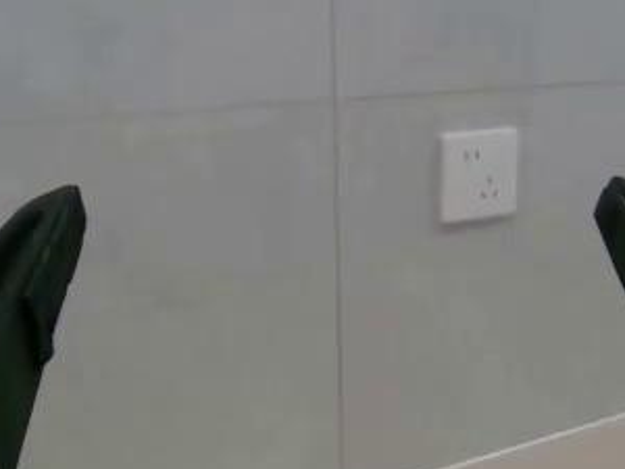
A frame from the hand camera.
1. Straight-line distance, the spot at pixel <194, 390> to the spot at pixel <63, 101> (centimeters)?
They're about 25.7cm apart.
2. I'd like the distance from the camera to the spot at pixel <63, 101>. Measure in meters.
It's about 0.465m away.
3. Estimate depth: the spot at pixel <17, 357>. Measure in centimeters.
9.5cm or so.
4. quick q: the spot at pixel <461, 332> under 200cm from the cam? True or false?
true
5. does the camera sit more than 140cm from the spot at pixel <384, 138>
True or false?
false
